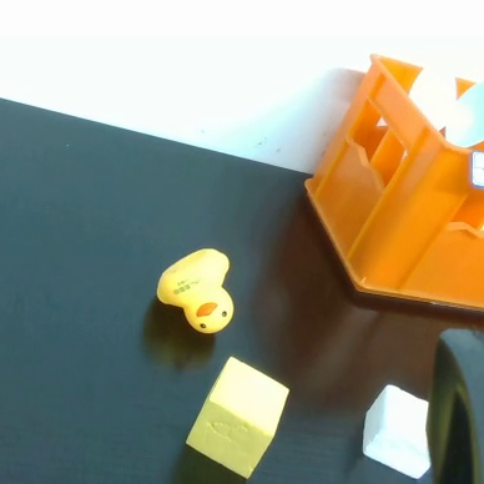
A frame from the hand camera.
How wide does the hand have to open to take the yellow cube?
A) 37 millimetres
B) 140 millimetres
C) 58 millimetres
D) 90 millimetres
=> A) 37 millimetres
